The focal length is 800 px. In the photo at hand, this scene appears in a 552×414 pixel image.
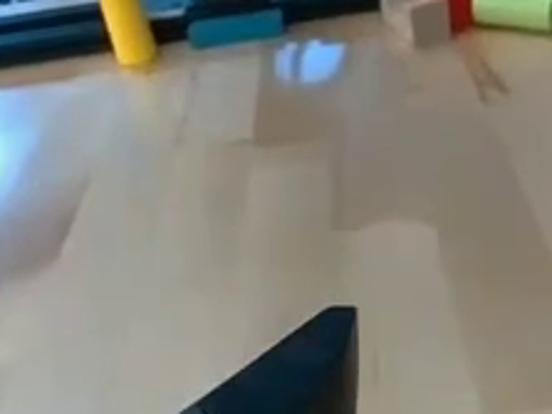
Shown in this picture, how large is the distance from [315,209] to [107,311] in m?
0.109

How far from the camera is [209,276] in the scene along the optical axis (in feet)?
1.229

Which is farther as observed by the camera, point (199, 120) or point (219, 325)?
point (199, 120)

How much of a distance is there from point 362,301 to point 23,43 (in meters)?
0.433

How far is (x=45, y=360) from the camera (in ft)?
1.147

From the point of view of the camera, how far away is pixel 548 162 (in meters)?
0.397

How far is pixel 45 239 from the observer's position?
431 mm

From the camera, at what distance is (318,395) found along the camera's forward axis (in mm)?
80

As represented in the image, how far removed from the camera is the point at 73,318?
0.369m

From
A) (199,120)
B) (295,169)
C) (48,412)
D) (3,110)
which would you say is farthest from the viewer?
(3,110)

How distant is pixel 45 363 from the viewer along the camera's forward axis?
348 millimetres

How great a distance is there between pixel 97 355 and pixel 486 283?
6.45 inches

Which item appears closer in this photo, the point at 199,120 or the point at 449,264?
the point at 449,264

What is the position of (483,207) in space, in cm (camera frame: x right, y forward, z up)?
(10.0, 37.5, 0.0)

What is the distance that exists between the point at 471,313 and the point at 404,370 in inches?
1.54

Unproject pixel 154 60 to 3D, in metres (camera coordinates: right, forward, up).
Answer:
(-0.087, 0.615, 0.108)

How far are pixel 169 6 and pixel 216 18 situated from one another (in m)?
0.055

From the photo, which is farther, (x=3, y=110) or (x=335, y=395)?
(x=3, y=110)

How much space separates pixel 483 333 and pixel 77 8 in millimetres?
506

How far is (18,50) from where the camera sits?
2.187 ft

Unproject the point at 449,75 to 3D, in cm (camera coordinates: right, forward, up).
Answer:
(11.1, 50.4, 8.4)

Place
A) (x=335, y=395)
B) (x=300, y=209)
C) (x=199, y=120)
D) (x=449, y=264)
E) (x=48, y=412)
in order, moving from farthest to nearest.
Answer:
(x=199, y=120) > (x=300, y=209) > (x=449, y=264) > (x=48, y=412) > (x=335, y=395)

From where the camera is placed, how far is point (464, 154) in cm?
41.8
